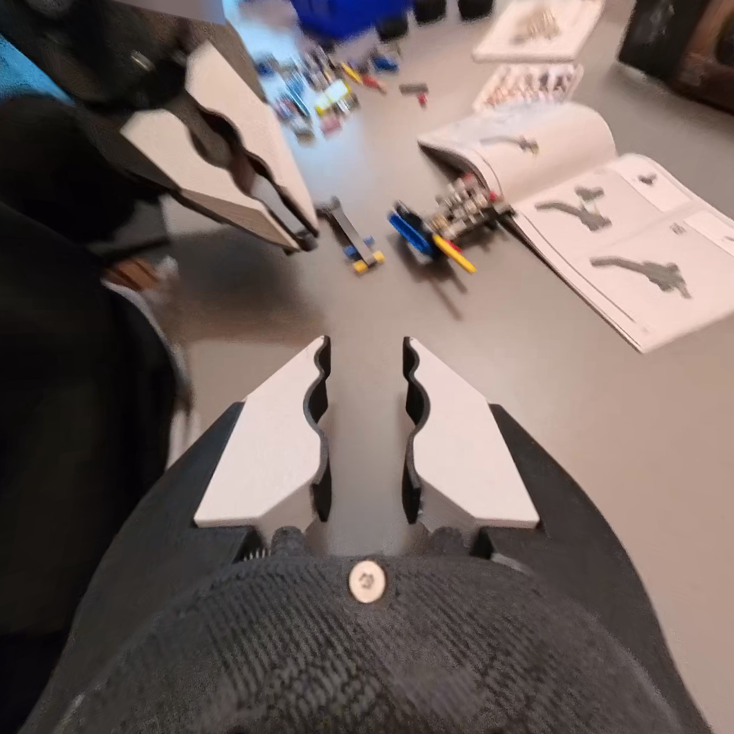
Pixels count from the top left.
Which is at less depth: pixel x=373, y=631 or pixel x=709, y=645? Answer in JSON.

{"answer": "pixel x=373, y=631"}

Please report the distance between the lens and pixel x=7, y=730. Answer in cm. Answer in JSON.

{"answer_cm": 13.7}

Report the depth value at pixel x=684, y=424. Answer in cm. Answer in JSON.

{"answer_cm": 14.4}

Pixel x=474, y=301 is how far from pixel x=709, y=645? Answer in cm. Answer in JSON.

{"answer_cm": 17.6}

